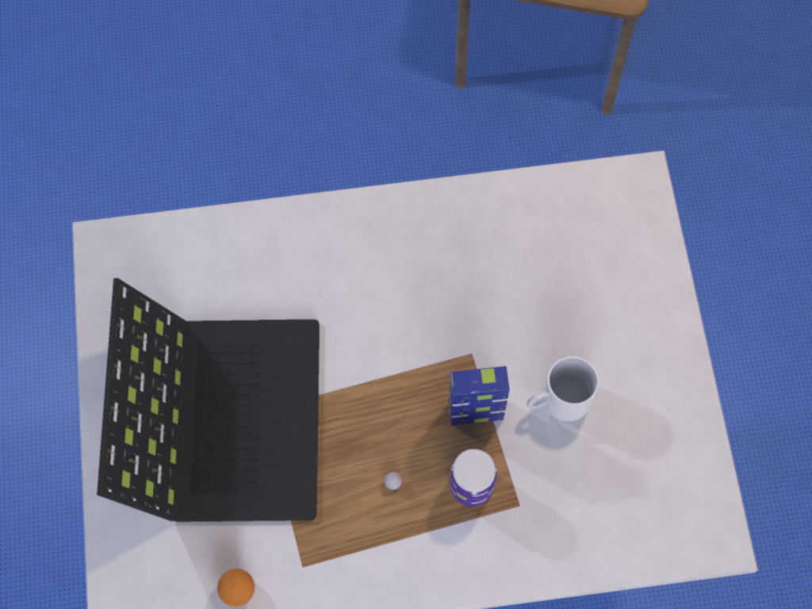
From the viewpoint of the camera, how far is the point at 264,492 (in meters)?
2.156

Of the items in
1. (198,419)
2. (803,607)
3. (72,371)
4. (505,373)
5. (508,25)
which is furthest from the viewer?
(508,25)

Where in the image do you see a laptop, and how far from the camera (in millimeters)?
[209,415], 2205 millimeters

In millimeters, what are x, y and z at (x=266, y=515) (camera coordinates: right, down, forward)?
(-232, 349, 2143)

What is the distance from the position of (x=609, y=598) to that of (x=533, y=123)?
3.920 feet

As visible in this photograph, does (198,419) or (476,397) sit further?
(198,419)

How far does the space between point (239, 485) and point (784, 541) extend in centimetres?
136.5

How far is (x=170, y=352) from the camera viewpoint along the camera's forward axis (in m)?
2.201

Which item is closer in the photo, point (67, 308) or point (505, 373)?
point (505, 373)

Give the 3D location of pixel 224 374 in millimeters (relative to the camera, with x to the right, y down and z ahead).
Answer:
(-313, 121, 2231)

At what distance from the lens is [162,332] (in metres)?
2.188

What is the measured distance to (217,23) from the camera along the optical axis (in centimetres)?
340.3

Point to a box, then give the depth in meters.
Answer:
(478, 395), 2.053 meters

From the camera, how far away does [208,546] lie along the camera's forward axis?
2.138 m

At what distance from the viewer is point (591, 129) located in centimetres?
327.4

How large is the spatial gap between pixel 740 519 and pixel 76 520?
1532 mm

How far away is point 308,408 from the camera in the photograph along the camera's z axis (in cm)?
220.7

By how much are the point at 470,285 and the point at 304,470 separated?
441mm

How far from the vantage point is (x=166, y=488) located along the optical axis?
2.129 meters
